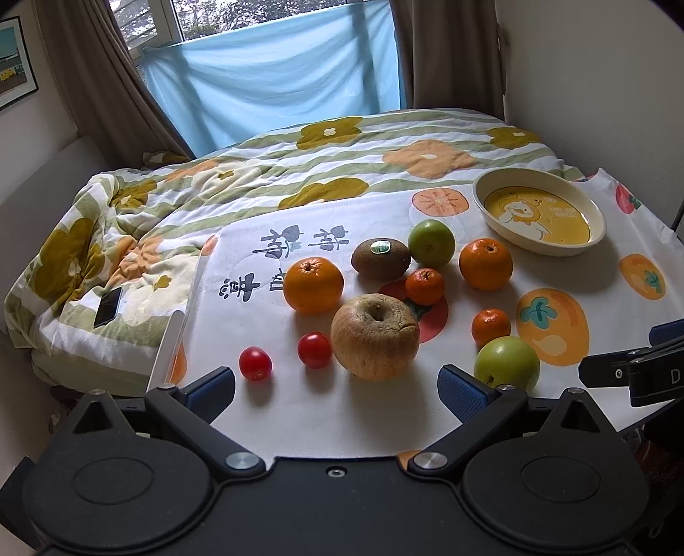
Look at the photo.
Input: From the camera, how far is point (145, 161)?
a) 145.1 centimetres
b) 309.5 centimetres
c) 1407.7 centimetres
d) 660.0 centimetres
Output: a
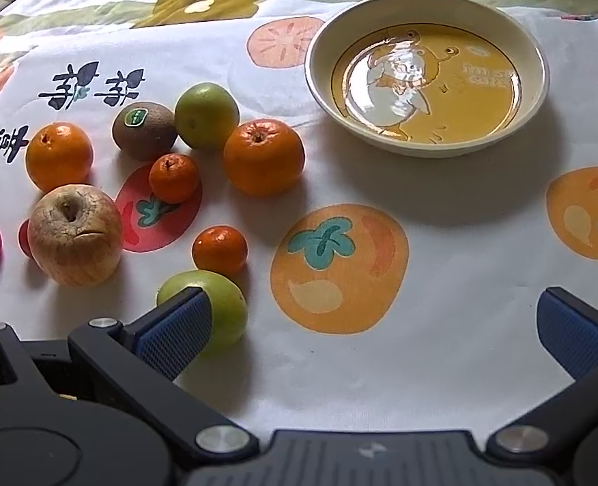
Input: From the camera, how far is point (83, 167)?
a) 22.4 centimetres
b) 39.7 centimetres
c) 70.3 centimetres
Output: b
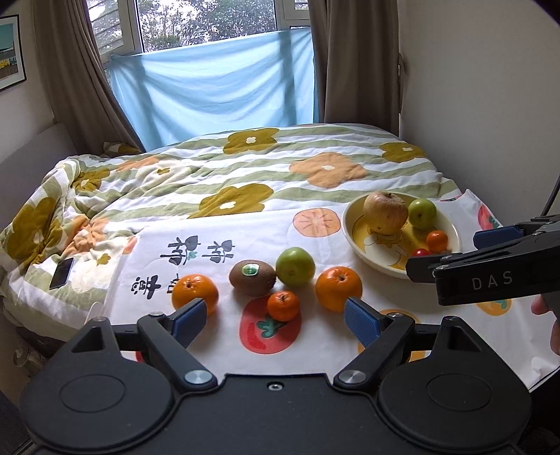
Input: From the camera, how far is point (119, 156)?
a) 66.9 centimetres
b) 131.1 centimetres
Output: b
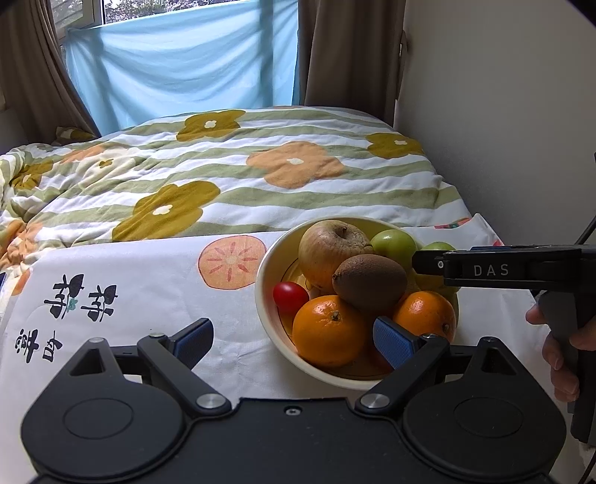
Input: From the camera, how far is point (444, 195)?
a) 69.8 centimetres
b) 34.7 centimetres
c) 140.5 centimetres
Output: a
